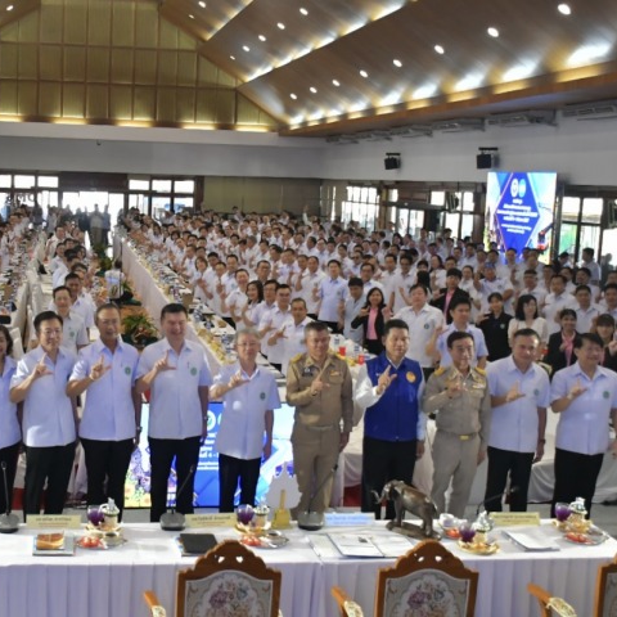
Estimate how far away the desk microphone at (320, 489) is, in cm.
567.6
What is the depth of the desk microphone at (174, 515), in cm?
552.7
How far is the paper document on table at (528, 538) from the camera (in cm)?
559.0
